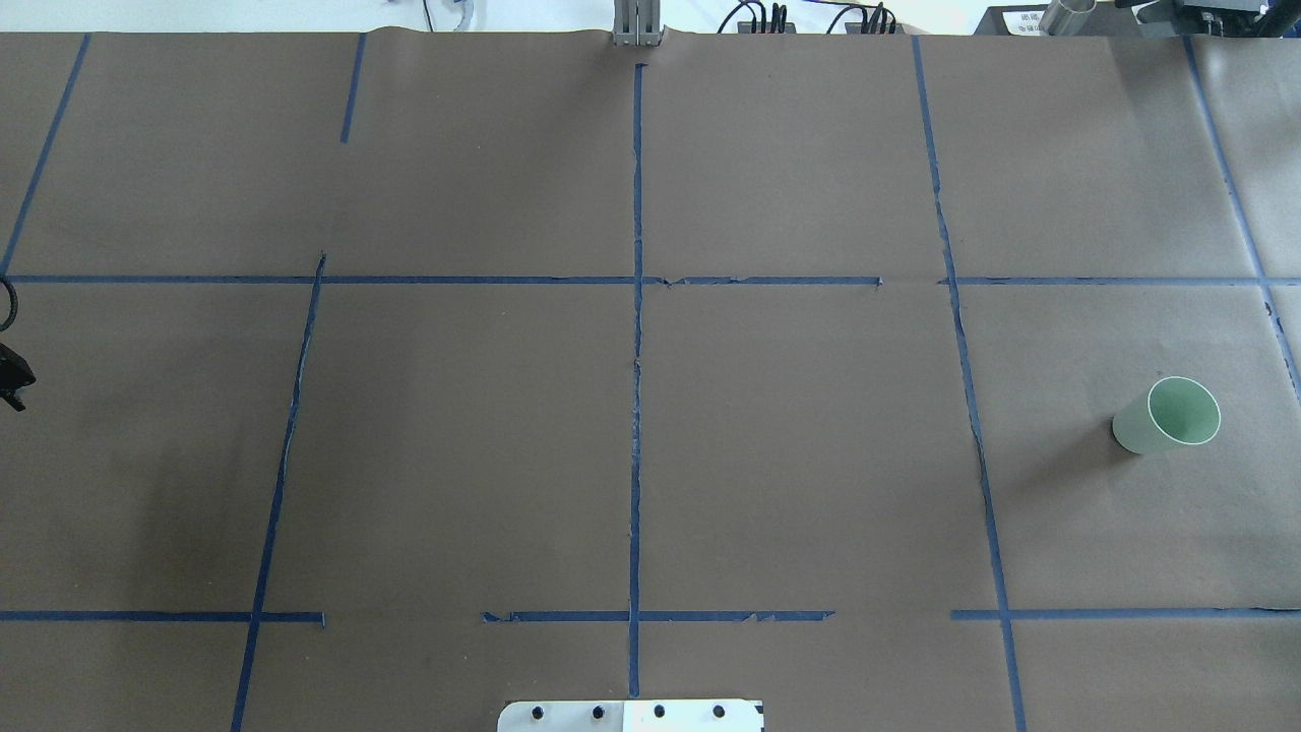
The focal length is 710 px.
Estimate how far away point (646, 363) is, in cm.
85.7
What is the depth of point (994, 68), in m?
1.022
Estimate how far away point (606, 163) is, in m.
0.962
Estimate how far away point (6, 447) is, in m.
0.812
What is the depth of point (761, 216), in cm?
93.1
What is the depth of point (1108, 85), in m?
1.016
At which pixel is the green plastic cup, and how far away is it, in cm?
(1177, 412), 80.0 cm
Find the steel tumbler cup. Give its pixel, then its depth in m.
(1057, 19), 1.079 m
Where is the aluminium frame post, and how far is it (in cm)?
(636, 22), 99.2 cm
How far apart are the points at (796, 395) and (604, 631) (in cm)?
34.8
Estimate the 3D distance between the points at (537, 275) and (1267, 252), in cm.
95.1
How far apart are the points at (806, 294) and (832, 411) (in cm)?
15.5
